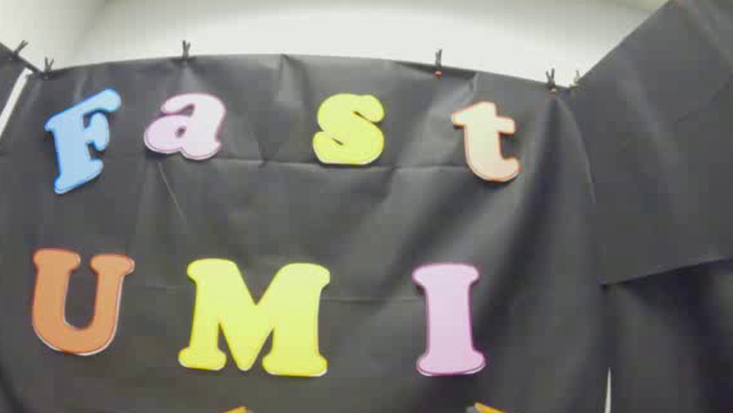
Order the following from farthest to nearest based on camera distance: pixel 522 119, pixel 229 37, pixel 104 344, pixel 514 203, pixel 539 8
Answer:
1. pixel 539 8
2. pixel 229 37
3. pixel 522 119
4. pixel 514 203
5. pixel 104 344

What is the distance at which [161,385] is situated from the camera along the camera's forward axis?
80.6 centimetres

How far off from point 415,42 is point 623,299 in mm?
1578

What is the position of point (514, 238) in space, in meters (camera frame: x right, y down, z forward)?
(0.393, 0.088, 1.034)

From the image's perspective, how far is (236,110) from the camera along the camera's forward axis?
3.858ft

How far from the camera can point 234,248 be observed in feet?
3.299

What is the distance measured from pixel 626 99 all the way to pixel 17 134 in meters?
1.936

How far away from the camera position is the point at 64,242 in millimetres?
893

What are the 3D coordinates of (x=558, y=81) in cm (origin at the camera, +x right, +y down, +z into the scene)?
(74.2, -57.4, 141.4)

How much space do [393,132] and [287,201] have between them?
0.397m

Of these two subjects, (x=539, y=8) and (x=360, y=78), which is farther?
(x=539, y=8)

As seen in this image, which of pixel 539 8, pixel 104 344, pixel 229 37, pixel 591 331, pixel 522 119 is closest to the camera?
pixel 104 344

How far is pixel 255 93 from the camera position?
1213 mm

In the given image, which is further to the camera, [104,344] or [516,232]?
[516,232]

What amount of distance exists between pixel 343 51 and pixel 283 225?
79.6 cm

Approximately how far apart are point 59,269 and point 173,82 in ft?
2.428

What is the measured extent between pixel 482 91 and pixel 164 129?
1022 mm

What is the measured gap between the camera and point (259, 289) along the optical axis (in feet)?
3.175

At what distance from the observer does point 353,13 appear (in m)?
1.939

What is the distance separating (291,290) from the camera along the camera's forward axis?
97.4 cm

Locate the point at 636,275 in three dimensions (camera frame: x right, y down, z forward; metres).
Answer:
(0.670, 0.170, 0.843)

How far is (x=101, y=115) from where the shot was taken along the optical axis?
3.562 ft
